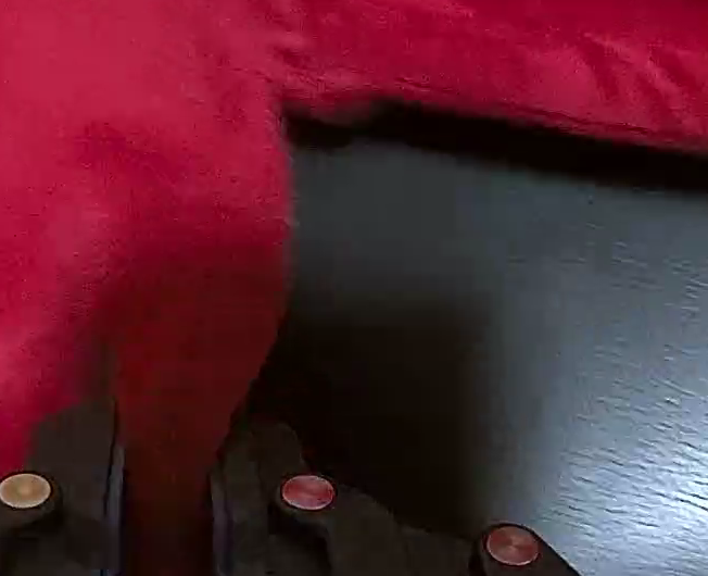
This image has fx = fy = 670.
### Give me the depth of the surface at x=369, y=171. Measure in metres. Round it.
0.16 m

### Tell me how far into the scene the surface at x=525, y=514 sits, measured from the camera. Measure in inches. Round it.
5 in

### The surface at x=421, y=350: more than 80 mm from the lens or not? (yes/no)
Yes

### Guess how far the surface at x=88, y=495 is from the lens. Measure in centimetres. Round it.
8 cm

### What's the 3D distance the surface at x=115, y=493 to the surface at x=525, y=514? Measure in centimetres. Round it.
8 cm

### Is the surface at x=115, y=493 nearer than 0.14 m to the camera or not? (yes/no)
Yes

